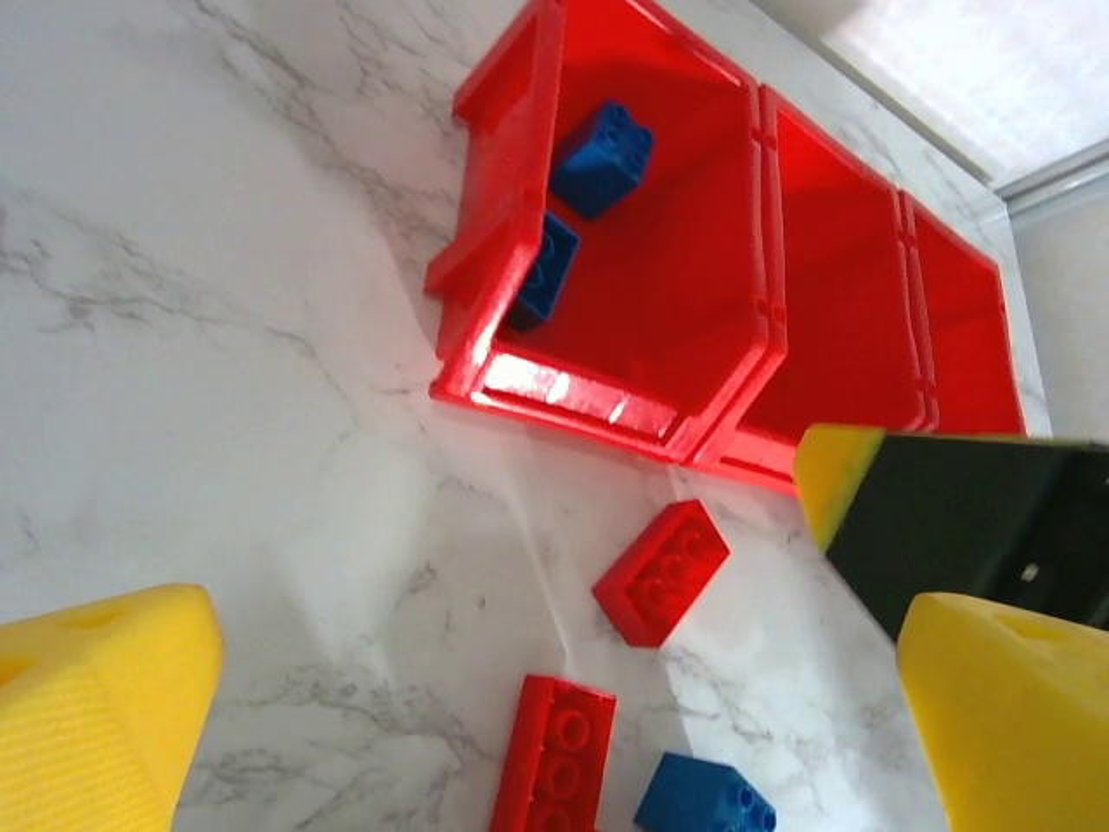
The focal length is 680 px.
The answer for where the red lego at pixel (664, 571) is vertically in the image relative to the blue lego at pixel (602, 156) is down.
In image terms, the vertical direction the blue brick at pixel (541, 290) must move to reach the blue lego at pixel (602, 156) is up.
